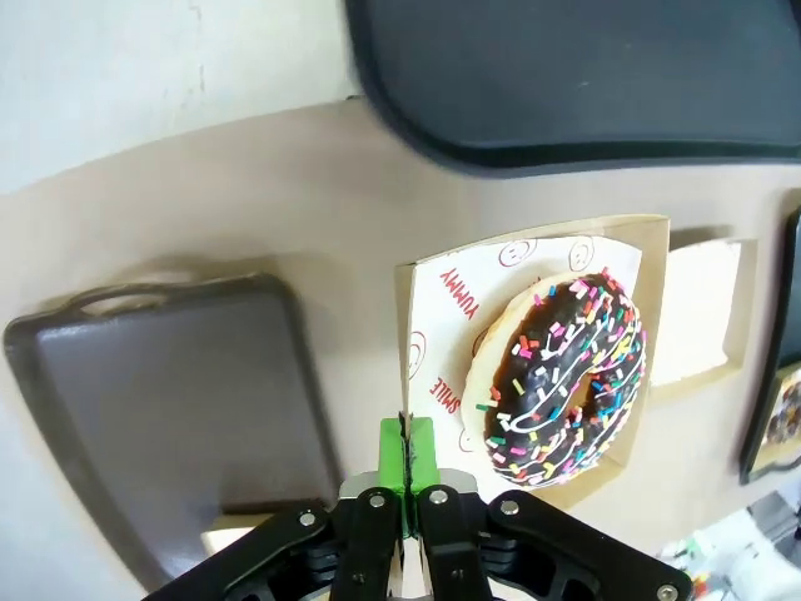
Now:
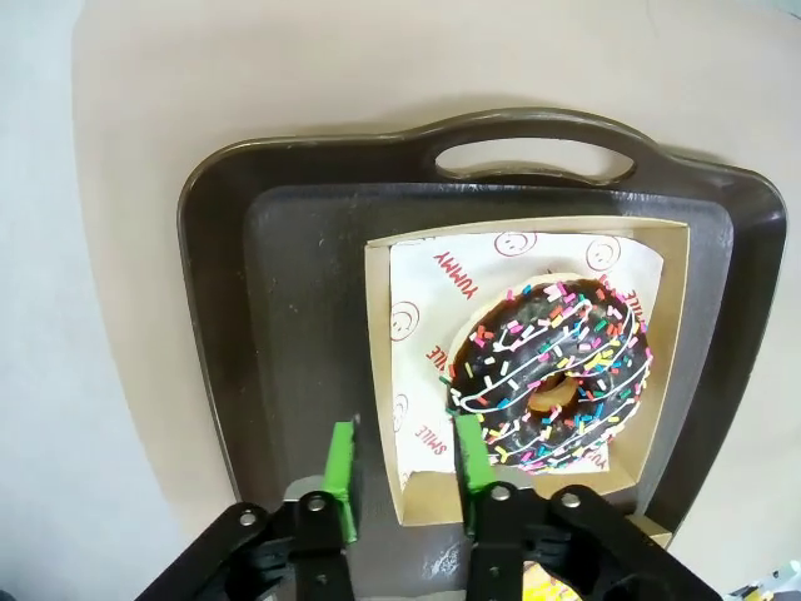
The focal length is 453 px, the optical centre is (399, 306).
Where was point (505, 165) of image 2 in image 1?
[118, 307]
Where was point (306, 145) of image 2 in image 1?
[34, 319]
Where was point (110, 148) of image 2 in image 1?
out of view
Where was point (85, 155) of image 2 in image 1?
out of view
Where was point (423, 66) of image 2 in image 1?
[73, 265]
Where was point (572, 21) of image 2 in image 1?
[129, 214]
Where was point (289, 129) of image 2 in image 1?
[37, 305]
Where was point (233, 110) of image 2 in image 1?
[16, 299]
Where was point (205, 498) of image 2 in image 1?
[69, 497]
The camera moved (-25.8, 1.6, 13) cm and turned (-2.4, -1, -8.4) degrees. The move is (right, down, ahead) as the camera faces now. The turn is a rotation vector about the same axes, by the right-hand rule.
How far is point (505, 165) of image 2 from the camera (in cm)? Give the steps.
Match in image 1: (118, 307)
Lens distortion: too large to triangulate
Estimated depth: about 18.4 cm
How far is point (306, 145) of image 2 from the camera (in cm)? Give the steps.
Match in image 1: (34, 319)
Lens distortion: too large to triangulate
Estimated depth: about 16.1 cm
